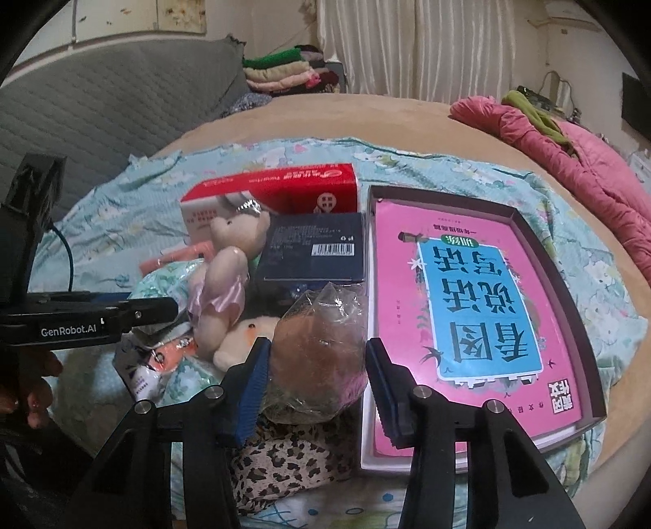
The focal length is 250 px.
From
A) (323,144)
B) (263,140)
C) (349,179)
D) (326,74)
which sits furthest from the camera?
(326,74)

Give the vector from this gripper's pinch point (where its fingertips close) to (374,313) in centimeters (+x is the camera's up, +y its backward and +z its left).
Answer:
(0.8, -7.2, -4.2)

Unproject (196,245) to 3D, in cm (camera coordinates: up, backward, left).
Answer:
(3.3, -22.6, 12.3)

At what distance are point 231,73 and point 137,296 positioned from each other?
1.676 m

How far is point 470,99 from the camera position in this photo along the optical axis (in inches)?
28.69

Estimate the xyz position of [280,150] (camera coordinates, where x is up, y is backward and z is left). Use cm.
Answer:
(27.0, -47.6, 8.6)

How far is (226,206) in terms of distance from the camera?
8.36 inches

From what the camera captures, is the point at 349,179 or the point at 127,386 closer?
the point at 127,386

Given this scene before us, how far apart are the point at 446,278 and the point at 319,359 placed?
180 millimetres

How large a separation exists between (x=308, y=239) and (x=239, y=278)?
59mm

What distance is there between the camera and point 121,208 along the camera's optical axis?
39.0cm

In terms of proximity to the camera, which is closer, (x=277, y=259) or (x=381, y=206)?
(x=277, y=259)

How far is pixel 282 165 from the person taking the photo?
46.0 centimetres

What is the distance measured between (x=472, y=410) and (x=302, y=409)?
0.068 metres

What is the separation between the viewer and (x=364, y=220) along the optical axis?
0.636 feet

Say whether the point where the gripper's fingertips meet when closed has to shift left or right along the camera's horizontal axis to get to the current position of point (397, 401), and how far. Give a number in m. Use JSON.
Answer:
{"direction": "right", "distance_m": 0.023}

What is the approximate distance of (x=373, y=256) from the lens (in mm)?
249

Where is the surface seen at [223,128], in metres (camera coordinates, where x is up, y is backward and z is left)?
(0.550, -0.754, 0.360)

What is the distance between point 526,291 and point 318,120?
0.767 meters

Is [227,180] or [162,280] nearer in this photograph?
[162,280]

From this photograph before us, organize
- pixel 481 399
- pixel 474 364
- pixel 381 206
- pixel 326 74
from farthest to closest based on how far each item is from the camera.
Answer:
pixel 326 74 → pixel 381 206 → pixel 474 364 → pixel 481 399

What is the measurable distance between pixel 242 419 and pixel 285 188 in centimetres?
18.4

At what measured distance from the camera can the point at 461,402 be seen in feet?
0.469

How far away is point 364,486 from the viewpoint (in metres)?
0.112

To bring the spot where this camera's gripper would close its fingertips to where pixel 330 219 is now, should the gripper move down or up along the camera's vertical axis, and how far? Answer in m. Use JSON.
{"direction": "up", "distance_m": 0.083}

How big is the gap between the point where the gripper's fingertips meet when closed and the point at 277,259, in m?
0.072

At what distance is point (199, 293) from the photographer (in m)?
0.150
